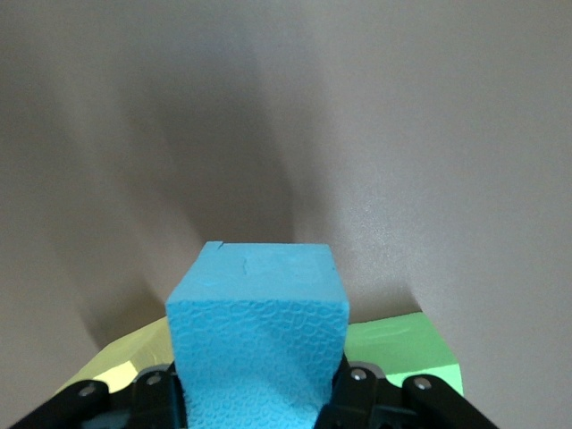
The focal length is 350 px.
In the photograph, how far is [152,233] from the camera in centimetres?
24.1

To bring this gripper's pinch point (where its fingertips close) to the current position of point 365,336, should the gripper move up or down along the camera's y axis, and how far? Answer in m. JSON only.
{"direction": "down", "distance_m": 0.020}

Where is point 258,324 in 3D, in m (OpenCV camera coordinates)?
(-0.010, 0.036, 0.113)

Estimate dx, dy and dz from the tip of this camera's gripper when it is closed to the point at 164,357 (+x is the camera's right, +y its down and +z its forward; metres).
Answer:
(-0.069, 0.031, 0.058)

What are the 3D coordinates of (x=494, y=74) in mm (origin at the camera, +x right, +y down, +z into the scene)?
(128, -88, 213)

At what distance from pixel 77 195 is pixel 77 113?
55 mm

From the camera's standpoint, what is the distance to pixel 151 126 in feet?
0.752

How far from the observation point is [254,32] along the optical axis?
216 millimetres

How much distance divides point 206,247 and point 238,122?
0.105 metres

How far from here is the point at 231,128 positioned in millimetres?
227

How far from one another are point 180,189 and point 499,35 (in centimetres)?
22.4

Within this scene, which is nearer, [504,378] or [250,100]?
[250,100]

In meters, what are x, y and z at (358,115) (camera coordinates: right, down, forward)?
(0.045, -0.064, 0.221)

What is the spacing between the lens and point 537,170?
0.723 feet

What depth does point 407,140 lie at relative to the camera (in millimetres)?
222

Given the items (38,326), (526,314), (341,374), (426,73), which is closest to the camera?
(341,374)

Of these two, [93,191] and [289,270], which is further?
[93,191]

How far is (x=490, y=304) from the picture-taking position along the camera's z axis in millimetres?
237

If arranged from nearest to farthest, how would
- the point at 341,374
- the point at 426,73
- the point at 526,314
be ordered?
the point at 341,374 → the point at 426,73 → the point at 526,314

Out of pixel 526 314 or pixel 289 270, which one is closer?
pixel 289 270

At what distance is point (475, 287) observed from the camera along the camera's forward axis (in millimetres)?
235

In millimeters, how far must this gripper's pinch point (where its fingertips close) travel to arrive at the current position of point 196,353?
55

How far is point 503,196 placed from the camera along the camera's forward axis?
224 millimetres

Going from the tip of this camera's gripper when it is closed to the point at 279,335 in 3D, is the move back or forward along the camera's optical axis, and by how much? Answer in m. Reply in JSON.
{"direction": "back", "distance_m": 0.049}

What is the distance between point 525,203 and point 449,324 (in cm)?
9.6

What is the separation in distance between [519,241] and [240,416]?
0.209m
